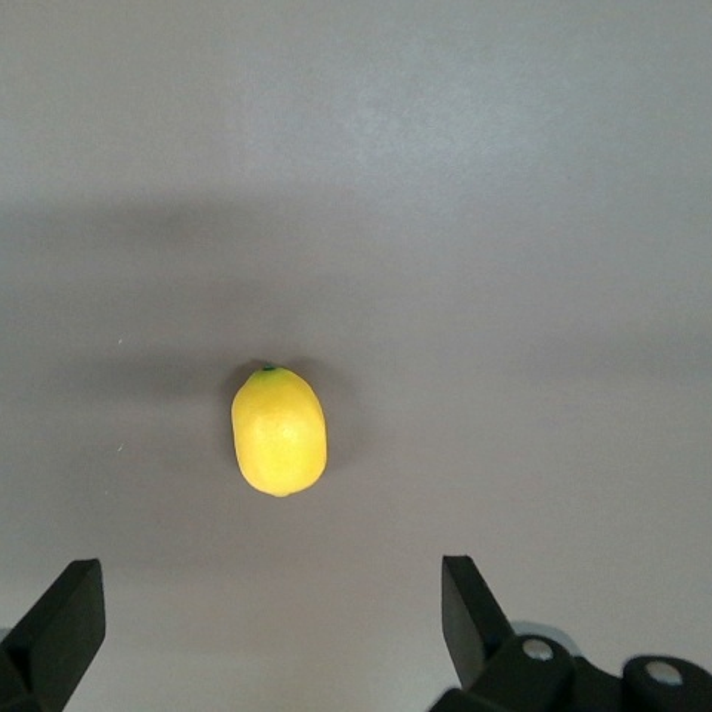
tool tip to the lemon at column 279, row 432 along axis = 7.8 in
